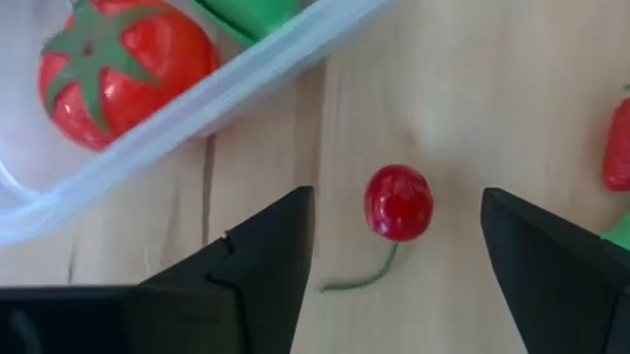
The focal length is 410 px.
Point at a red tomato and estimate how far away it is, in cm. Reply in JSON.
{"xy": [117, 62], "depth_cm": 11.2}
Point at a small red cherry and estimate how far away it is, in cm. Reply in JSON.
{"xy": [398, 205], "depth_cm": 13.7}
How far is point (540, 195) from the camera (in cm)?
15.0
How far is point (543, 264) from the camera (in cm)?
7.6
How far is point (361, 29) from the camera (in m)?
0.159
